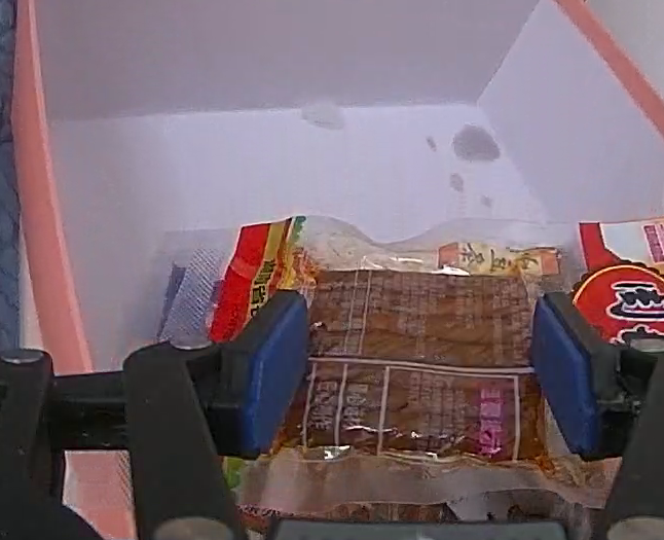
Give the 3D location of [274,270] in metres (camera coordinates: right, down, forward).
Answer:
(-0.013, 0.000, 0.177)

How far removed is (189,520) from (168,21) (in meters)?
0.324

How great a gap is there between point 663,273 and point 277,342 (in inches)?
4.07

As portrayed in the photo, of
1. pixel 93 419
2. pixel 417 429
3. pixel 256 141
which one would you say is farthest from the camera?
pixel 256 141

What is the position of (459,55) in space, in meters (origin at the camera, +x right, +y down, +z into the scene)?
(0.076, -0.128, 0.451)

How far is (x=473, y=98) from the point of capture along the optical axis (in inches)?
19.31

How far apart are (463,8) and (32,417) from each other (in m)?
0.385

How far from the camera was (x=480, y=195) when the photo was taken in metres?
0.456

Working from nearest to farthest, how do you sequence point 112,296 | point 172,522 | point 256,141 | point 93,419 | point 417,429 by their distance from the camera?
point 172,522
point 93,419
point 417,429
point 112,296
point 256,141

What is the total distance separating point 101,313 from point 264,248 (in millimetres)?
181

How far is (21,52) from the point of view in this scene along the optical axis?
0.927 ft

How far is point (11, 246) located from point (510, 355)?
0.893 ft

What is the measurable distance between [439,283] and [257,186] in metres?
0.252

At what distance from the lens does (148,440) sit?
8.4 cm

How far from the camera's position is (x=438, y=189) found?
450 millimetres

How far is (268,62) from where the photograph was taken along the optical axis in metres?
0.404

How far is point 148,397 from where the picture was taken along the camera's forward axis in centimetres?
9.4

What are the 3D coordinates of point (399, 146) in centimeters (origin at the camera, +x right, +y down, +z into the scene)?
(4.0, -7.3, 45.8)

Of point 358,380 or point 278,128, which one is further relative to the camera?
point 278,128

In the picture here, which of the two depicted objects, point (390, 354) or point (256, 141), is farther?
point (256, 141)

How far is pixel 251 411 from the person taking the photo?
0.106 metres

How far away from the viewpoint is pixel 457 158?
18.41 inches
